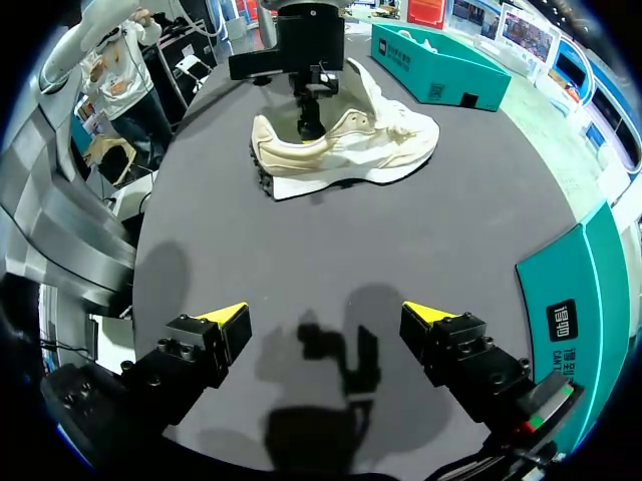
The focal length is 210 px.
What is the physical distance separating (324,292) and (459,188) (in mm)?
263

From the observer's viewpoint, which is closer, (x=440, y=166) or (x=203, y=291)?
(x=203, y=291)

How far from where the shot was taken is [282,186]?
28.0cm

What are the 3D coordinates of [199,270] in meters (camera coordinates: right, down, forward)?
(-0.176, 0.055, 0.256)

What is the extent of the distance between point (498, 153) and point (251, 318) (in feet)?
1.780

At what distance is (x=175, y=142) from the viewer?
397mm

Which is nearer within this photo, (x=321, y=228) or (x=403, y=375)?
(x=403, y=375)

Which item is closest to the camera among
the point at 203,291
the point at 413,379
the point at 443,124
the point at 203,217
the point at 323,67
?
the point at 323,67

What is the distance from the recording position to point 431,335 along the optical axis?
7.9 cm

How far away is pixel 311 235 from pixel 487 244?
0.256m

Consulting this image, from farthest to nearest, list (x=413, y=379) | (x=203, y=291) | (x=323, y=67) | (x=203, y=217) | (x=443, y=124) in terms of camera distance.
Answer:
(x=443, y=124) → (x=203, y=217) → (x=203, y=291) → (x=413, y=379) → (x=323, y=67)

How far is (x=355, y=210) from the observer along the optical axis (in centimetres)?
28.2

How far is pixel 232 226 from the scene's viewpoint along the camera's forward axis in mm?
283

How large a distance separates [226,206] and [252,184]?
0.175 ft

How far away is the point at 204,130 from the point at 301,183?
327 mm

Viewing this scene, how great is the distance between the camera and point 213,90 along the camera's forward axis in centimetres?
51.0

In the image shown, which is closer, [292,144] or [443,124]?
[292,144]

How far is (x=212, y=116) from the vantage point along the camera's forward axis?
0.426 metres

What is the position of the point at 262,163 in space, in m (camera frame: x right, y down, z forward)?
(-0.080, -0.085, 0.253)

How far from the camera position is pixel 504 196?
0.914ft

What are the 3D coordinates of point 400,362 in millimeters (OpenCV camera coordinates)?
(84, 148, 195)

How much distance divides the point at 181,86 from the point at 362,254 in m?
2.140

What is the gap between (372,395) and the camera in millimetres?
179
